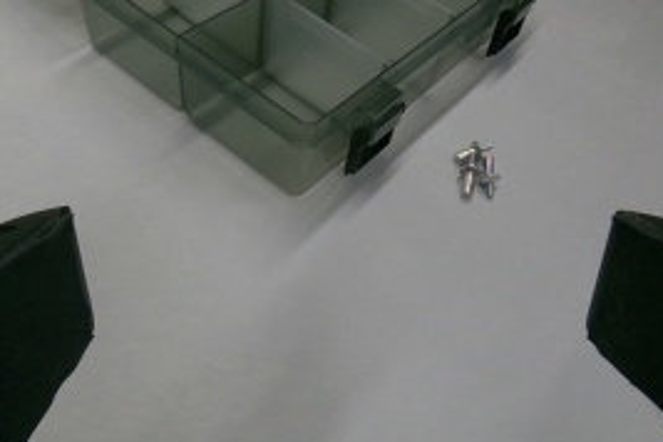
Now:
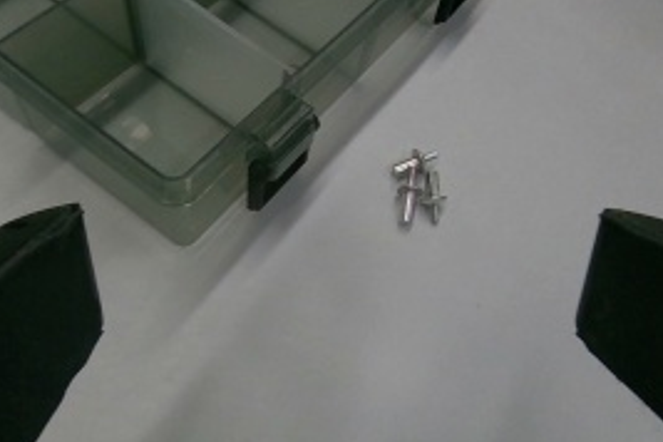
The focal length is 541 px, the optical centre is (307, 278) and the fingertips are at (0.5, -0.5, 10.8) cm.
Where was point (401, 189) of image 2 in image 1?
[463, 170]
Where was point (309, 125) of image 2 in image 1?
[398, 107]
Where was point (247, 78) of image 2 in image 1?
[347, 75]
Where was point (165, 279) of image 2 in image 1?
[278, 220]
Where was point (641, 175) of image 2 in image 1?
[660, 178]
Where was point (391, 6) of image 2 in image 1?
[459, 30]
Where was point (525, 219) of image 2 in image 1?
[564, 201]
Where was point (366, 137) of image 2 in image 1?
[433, 134]
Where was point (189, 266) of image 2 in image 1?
[296, 214]
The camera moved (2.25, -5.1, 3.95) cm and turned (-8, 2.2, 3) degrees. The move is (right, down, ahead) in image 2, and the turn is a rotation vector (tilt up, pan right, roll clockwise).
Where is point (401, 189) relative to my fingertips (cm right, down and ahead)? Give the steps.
In image 1: (463, 170)
Lens distortion: small
Without the rotation = (463, 170) rotated by (8, -2.2, -3) degrees = (438, 82)
Parallax in y = 82 − 189 = -107 px
Pixels from centre = 82 − 278 = -196 px
Depth = (focal length × move down − pixels from centre × move ahead) ÷ parallax = (541 × (-5.1) − (-196) × 3.95) ÷ (-107) = (-2759.1 − (-774.2)) ÷ (-107) = -1984.9 ÷ (-107) = 18.6 cm
Right of the camera = (x − centre x) × depth ÷ focal length = (401 − 307) × 18.6 ÷ 541 = 3.2 cm
Down from the camera = (y − centre y) × depth ÷ focal length = (189 − 278) × 18.6 ÷ 541 = -3.1 cm
From the fingertips = (right, down, depth) − fingertips = (3.2, -3.1, 18.6) − (0.5, -0.5, 10.8) = (2.7, -2.6, 7.8) cm
Between the fingers? no
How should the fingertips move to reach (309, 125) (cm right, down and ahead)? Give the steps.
In image 1: (398, 107)
Lens distortion: small
Without the rotation = (398, 107) rotated by (8, -2.2, -3) degrees = (370, 16)
Parallax in y = 16 − 125 = -109 px
Pixels from centre = 16 − 278 = -262 px
Depth = (focal length × move down − pixels from centre × move ahead) ÷ parallax = (541 × (-5.1) − (-262) × 3.95) ÷ (-109) = (-2759.1 − (-1034.9)) ÷ (-109) = -1724.2 ÷ (-109) = 15.8 cm
Right of the camera = (x − centre x) × depth ÷ focal length = (309 − 307) × 15.8 ÷ 541 = 0.1 cm
Down from the camera = (y − centre y) × depth ÷ focal length = (125 − 278) × 15.8 ÷ 541 = -4.5 cm
From the fingertips = (right, down, depth) − fingertips = (0.1, -4.5, 15.8) − (0.5, -0.5, 10.8) = (-0.4, -4.0, 5.0) cm
Between the fingers? no
